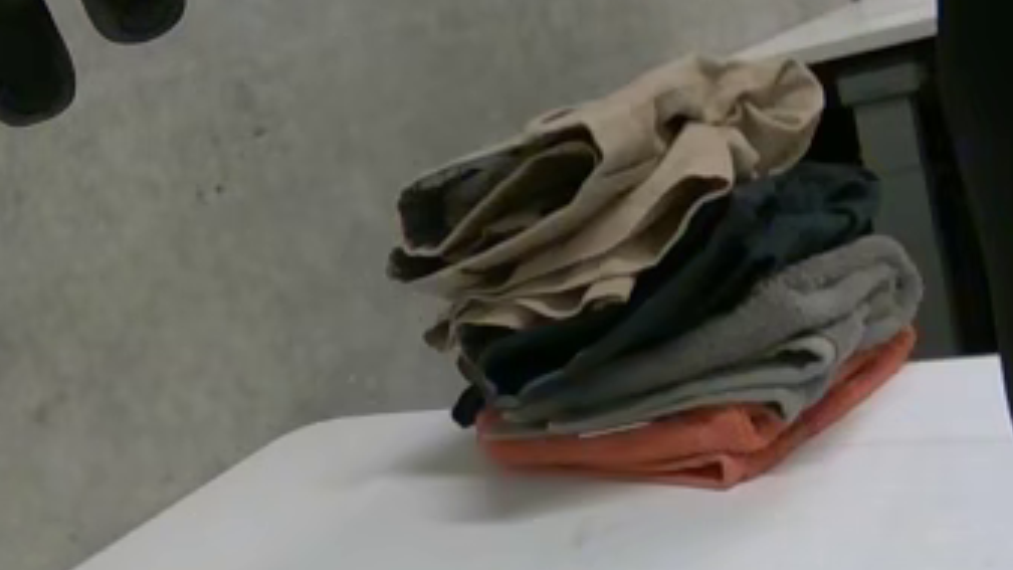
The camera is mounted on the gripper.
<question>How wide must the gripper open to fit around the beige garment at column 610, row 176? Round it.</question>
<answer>about 9 cm</answer>
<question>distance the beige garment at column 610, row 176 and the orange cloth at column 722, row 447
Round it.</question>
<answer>about 15 cm</answer>
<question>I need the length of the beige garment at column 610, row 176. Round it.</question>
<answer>about 25 cm</answer>
